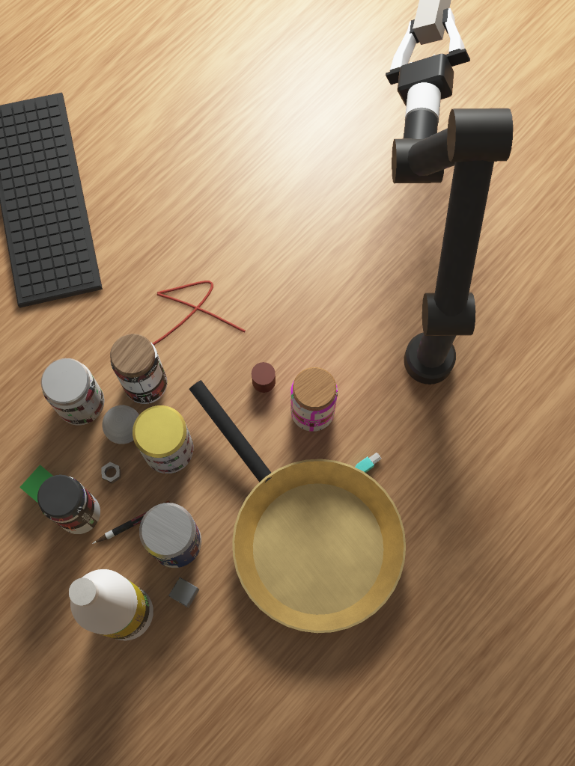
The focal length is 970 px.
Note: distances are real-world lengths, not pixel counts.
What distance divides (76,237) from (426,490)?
663 millimetres

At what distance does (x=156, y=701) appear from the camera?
1320mm

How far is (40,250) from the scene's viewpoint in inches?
59.28

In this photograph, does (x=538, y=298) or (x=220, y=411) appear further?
(x=538, y=298)

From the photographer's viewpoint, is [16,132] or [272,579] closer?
[272,579]

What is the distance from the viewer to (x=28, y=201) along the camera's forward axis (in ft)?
5.035

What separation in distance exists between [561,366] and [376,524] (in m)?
0.373

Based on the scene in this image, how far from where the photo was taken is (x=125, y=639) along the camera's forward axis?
1317 mm

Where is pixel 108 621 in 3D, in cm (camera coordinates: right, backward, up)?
(-21.3, -115.0, -28.3)

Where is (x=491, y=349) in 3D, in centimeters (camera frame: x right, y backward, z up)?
(31.0, -147.3, 5.1)

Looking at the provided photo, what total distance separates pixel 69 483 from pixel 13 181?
55.0 centimetres

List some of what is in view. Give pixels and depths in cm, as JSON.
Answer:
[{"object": "jar", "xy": [68, 504], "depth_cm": 126.5}]

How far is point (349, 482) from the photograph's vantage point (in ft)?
4.562

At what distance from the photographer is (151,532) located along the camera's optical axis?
1279 millimetres

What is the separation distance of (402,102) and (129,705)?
103.0 centimetres

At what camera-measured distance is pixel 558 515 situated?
1396 millimetres

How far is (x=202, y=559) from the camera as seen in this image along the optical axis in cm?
137.8

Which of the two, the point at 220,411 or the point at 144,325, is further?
the point at 144,325
